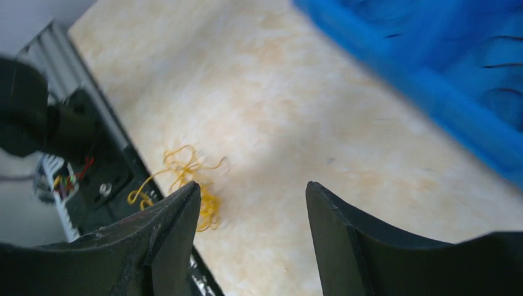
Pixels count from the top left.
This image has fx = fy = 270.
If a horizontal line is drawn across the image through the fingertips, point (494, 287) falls below it.
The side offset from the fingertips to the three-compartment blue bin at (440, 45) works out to 13.9 cm to the right.
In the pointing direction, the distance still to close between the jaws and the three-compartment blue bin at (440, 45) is 10.6 cm.
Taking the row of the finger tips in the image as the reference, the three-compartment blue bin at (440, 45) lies above it.
